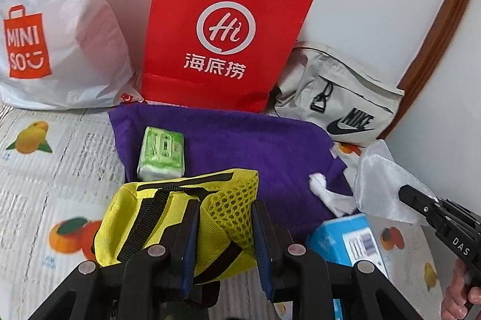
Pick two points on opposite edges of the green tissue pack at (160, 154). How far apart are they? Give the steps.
Actual size ≈ 5.6 cm
Opposite edges: (140, 154), (184, 154)
Apparent size = 184 - 140 = 44 px
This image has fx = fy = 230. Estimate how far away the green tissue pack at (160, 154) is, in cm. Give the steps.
Distance = focal length × actual size / apparent size = 230 × 5.6 / 44 = 29.3 cm
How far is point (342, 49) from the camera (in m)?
0.48
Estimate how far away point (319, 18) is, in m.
0.42
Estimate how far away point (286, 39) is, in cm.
32.5
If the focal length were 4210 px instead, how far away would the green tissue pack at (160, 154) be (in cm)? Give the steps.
Distance = focal length × actual size / apparent size = 4210 × 5.6 / 44 = 535.8 cm
